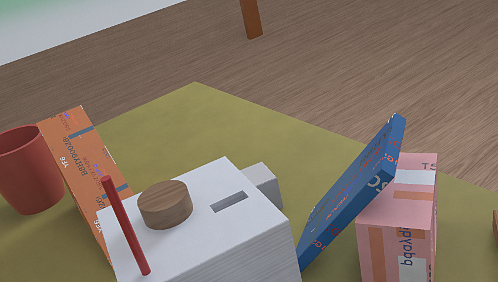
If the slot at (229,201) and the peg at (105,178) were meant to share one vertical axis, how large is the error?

73 mm

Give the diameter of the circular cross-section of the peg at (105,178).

5 mm

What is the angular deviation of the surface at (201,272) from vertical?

0 degrees

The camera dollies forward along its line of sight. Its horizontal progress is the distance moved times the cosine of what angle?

28 degrees

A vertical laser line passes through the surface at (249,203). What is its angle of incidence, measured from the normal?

0 degrees

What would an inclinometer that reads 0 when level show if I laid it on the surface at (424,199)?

0 degrees

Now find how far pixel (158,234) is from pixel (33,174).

242 mm

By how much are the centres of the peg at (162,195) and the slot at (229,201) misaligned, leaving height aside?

42 mm

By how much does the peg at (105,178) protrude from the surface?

67 mm

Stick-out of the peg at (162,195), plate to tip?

15 mm

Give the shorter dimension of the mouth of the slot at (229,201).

11 mm

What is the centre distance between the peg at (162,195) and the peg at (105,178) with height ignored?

54 mm

